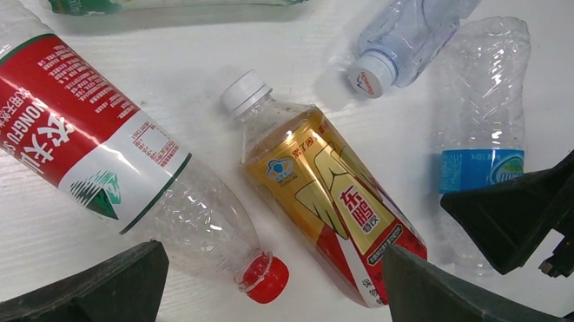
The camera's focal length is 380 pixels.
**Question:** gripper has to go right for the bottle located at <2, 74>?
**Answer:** Nope.

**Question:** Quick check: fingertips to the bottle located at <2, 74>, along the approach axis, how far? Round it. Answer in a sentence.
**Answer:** Depth-wise, along the approach, the bottle located at <2, 74> lies in front of the fingers by 7 centimeters.

